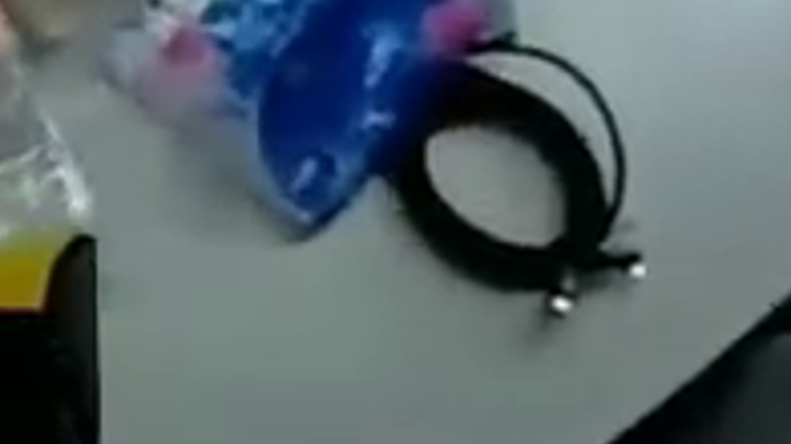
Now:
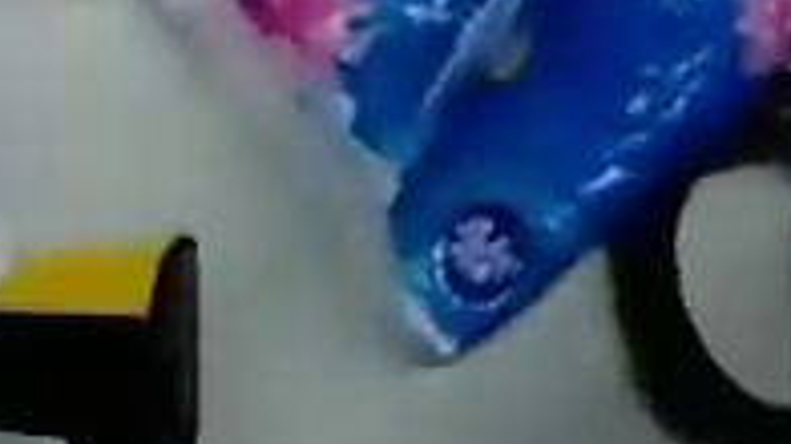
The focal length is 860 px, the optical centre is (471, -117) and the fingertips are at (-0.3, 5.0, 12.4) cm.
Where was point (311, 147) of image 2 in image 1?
[216, 139]
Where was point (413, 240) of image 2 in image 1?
[276, 171]
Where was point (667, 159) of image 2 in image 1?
[400, 118]
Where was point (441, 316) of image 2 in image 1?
[301, 209]
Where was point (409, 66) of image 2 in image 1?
[254, 81]
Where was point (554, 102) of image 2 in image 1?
[328, 95]
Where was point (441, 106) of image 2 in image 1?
[273, 99]
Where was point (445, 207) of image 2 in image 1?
[290, 155]
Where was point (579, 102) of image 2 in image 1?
[341, 94]
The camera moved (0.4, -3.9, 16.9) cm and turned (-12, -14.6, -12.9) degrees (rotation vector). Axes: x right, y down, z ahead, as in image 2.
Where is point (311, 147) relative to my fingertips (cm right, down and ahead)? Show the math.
Match in image 1: (216, 139)
Lens distortion: large, but it has little effect on this depth
With the camera's turn undone = (216, 139) rotated by (12, 14.6, 12.9) degrees = (419, -89)
Shift in y = -89 - 147 = -236 px
Pixels from centre = -89 - (-117) = 28 px
Depth = (focal length · move down - pixels from centre · move ahead) / shift = (860 · (-3.9) - 28 · 16.9) / (-236) = (-3354 - 473.2) / (-236) = -3827.2 / (-236) = 16.2 cm
Right of the camera ≈ -3.1 cm
Down from the camera ≈ 5.2 cm
Offset = (right, down, depth) - fingertips = (-3.1, 5.2, 16.2) - (-0.3, 5.0, 12.4) = (-2.8, 0.2, 3.8) cm
Would the fingertips close on that exact spot? no
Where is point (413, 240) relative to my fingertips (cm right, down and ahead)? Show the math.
Match in image 1: (276, 171)
Lens distortion: large, but it has little effect on this depth
With the camera's turn undone = (276, 171) rotated by (12, 14.6, 12.9) degrees = (465, -47)
Shift in y = -47 - 240 = -287 px
Pixels from centre = -47 - (-117) = 70 px
Depth = (focal length · move down - pixels from centre · move ahead) / shift = (860 · (-3.9) - 70 · 16.9) / (-287) = (-3354 - 1183) / (-287) = -4537 / (-287) = 15.8 cm
Right of the camera ≈ -1.1 cm
Down from the camera ≈ 7.0 cm
Offset = (right, down, depth) - fingertips = (-1.1, 7.0, 15.8) - (-0.3, 5.0, 12.4) = (-0.8, 2.0, 3.4) cm
Would the fingertips close on that exact spot? no
